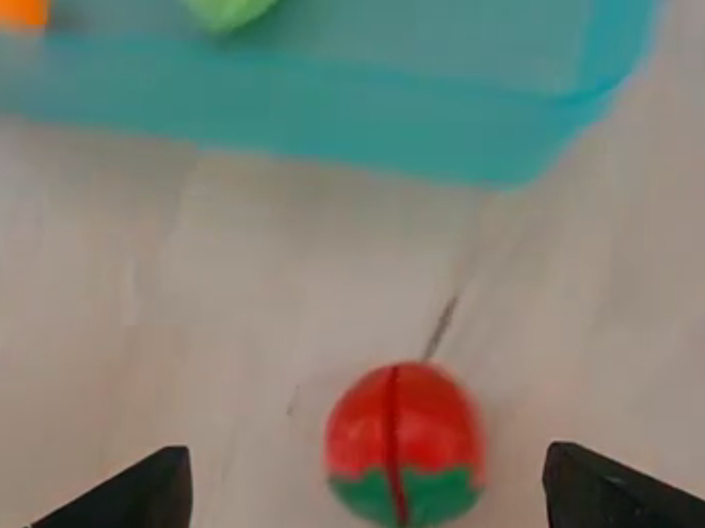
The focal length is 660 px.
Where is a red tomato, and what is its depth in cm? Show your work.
Pixel: (401, 447)
Opposite edges: (326, 467), (480, 428)
Size in pixels = √((480 - 326)² + (467 - 428)²) = 159 px
True size ≈ 3.9 cm
Depth = focal length × true size / size in pixels = 660 × 3.9 / 159 = 16.2 cm
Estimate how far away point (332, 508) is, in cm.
19.3
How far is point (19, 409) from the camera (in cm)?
21.9
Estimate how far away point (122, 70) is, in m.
0.20
